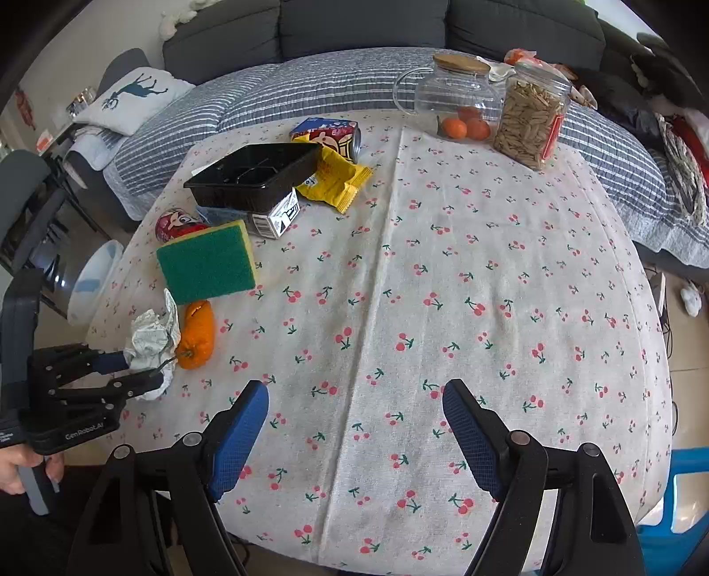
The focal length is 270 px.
The striped sofa cover seen at (310,89) sits 39.8 cm from the camera.
Relative to the camera, the yellow snack wrapper seen at (333,182) sits at a depth of 27.4 cm.
The distance from the camera to the orange peel seen at (197,332) is 20.4 cm.
In camera coordinates, the point at (477,500) has a depth of 13.9 cm.
Weighing the point at (440,209) against the point at (195,109) for camera distance, the nearer is the point at (440,209).
